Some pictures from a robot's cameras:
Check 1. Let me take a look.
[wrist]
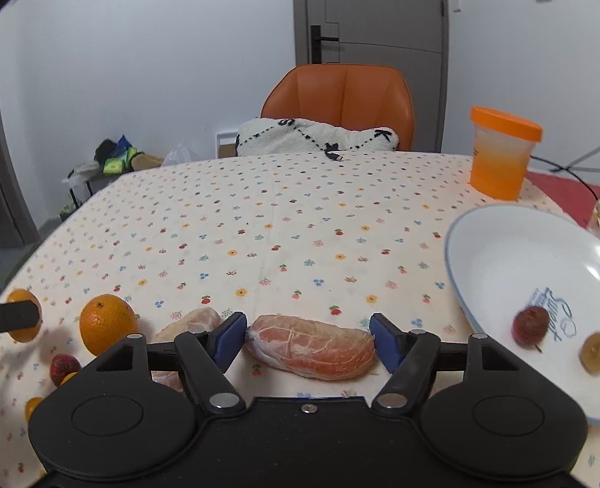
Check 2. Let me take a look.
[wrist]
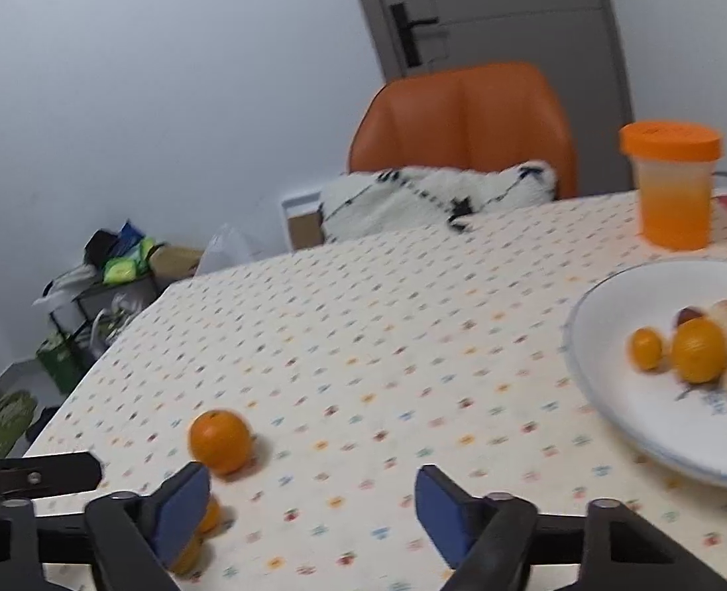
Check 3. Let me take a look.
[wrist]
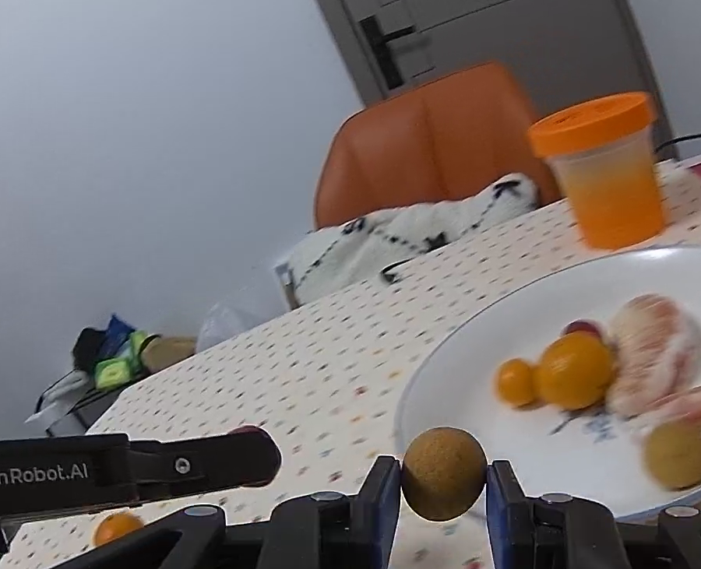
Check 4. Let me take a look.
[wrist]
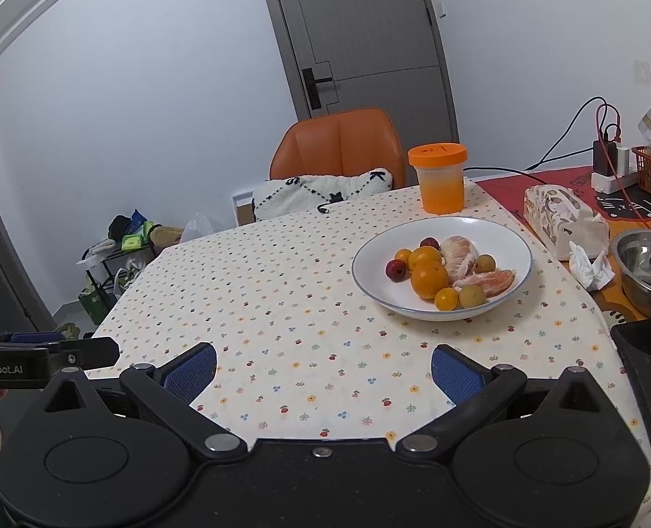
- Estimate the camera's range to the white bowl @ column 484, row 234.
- Roughly 39.4cm.
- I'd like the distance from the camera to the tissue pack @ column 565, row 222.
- Roughly 32.5cm.
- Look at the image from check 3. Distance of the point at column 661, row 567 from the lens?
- Roughly 7.3cm.
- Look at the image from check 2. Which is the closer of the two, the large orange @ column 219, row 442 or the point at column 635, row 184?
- The large orange @ column 219, row 442.
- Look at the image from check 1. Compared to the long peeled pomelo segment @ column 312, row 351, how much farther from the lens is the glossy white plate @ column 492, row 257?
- Roughly 6.6cm.
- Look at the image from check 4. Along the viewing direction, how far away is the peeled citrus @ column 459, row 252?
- Roughly 38.0cm.
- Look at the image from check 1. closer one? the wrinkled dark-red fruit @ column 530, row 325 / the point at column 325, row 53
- The wrinkled dark-red fruit @ column 530, row 325.
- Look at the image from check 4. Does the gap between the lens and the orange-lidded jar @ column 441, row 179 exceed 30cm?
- Yes.
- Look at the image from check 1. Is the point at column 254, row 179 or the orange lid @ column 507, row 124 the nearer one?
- The orange lid @ column 507, row 124.
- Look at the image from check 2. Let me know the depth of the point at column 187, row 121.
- Roughly 169.9cm.
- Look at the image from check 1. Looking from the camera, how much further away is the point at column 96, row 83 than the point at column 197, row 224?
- Roughly 101.4cm.
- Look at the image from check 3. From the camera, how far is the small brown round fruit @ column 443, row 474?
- Roughly 12.5cm.
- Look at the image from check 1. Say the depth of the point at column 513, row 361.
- Roughly 6.2cm.
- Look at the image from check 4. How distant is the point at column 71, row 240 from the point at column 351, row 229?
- Roughly 238.1cm.
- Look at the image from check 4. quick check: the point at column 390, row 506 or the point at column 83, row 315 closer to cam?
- The point at column 390, row 506.
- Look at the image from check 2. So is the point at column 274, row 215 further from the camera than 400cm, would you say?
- No.
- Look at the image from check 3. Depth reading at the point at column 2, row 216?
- Roughly 196.7cm.
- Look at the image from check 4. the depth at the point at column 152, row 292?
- Roughly 54.3cm.
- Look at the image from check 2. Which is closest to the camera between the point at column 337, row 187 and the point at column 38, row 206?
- The point at column 337, row 187.
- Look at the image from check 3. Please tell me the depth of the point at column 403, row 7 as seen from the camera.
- Roughly 160.0cm.
